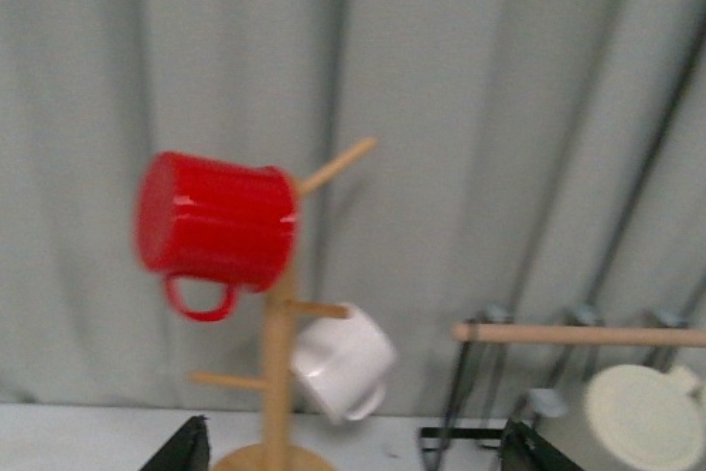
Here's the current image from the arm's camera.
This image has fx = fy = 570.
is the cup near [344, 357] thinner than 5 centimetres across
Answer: no
